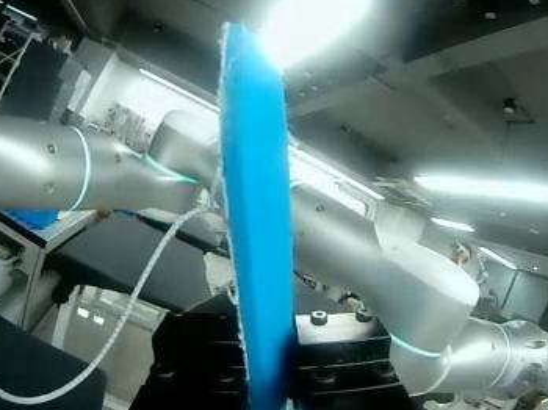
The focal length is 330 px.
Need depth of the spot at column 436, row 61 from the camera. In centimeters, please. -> Roughly 231.9 cm from the viewpoint.
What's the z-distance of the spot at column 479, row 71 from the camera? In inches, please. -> Looks like 97.5 in.
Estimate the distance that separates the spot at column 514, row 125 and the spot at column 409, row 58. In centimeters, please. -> approx 161.7 cm
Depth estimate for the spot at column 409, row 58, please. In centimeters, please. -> Estimated at 256.6 cm.
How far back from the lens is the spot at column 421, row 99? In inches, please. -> Approximately 128.0 in.
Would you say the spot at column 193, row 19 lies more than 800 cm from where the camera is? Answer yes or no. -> No
